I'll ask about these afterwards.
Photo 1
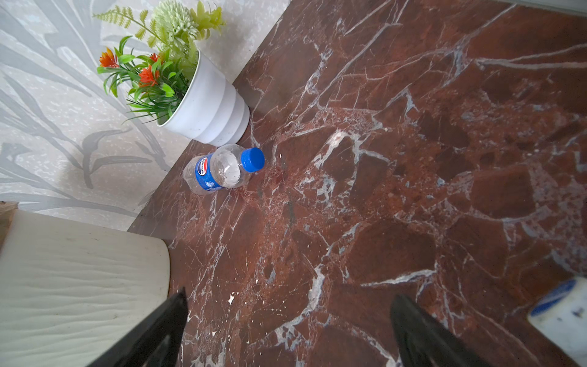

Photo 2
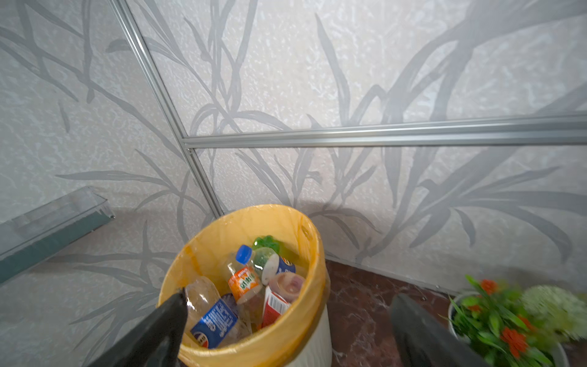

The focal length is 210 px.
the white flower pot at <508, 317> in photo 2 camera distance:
29.0 cm.
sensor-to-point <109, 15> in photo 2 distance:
57.0 cm.
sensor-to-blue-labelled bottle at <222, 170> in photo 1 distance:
29.2 cm.
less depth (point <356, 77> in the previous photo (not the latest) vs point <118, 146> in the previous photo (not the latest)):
Point <356, 77> in the previous photo (not the latest).
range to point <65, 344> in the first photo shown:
27.2 cm.
